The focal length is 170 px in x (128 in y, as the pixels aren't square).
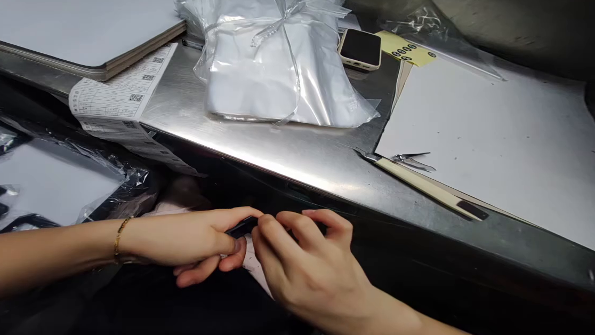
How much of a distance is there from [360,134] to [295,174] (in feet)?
0.422

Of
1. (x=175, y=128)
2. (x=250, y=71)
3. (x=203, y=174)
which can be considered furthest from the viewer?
(x=203, y=174)

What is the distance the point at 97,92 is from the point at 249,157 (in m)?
0.212

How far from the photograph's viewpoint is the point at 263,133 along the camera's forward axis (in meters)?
0.209

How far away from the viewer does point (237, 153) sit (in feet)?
0.591

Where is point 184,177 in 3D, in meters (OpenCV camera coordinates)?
(-0.330, 0.048, 0.441)

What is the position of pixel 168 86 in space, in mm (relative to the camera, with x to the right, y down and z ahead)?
(-161, -143, 170)

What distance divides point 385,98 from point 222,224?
0.344 m

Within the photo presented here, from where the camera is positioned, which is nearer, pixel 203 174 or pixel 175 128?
pixel 175 128

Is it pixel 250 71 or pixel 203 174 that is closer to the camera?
pixel 250 71

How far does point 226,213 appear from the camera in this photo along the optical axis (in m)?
0.135

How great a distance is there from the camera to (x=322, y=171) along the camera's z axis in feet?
0.726

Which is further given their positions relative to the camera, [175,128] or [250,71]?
[250,71]

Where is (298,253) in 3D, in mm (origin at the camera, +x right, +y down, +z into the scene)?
(-1, 71, 120)

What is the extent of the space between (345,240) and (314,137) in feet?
0.496

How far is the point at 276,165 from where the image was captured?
197mm

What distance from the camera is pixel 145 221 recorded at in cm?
9.3

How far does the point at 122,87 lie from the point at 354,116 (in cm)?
30.2

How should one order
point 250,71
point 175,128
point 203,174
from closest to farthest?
point 175,128, point 250,71, point 203,174

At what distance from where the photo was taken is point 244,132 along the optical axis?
0.198 meters

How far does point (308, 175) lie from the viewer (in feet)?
0.692

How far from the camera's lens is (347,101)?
263mm

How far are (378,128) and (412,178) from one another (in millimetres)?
93
